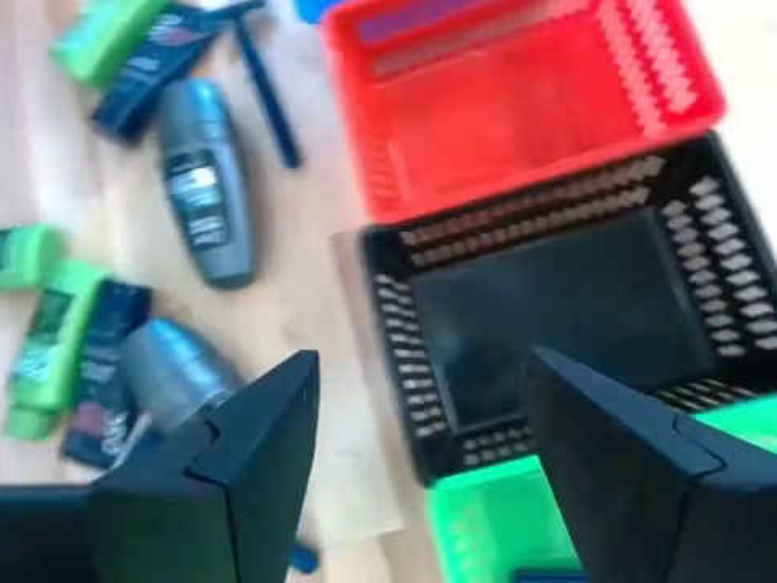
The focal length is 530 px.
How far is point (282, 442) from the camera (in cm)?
7.8
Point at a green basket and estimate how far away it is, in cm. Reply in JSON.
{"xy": [494, 517], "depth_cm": 24.7}
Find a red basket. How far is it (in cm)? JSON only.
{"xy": [505, 91], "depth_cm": 28.8}
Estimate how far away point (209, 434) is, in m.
0.07
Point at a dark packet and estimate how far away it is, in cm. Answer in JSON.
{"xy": [106, 404], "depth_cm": 28.0}
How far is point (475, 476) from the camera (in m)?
0.20
